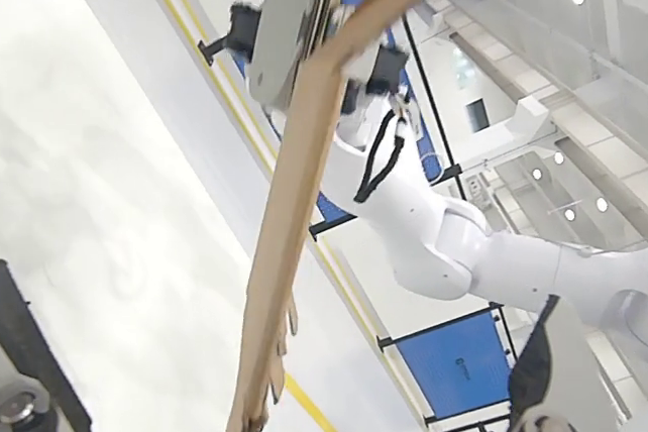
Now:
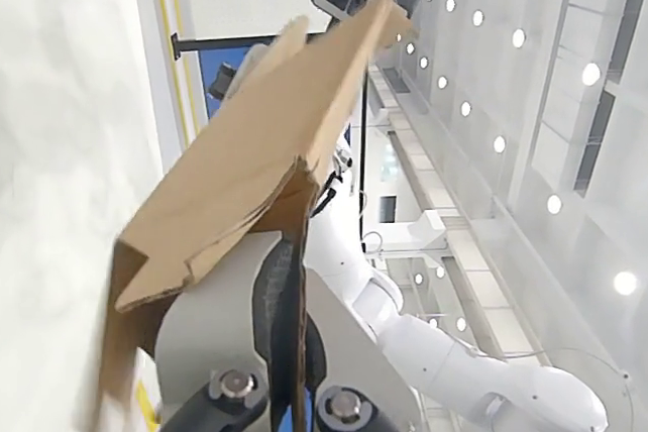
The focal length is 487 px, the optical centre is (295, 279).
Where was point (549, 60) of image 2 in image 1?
out of view
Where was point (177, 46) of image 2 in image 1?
[206, 52]
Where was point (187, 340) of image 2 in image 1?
moved
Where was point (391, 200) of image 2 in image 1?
[478, 105]
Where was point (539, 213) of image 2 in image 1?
out of view
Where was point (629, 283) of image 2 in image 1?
out of view
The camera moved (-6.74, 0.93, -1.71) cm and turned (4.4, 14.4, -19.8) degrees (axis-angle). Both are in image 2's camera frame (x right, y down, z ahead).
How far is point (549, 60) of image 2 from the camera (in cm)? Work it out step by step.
Same point in image 1: out of view, so can't triangulate
Estimated depth ≈ 508.5 cm
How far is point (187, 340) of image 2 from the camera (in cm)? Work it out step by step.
Same point in image 1: it moved, so can't triangulate
Estimated depth ≈ 10.3 cm
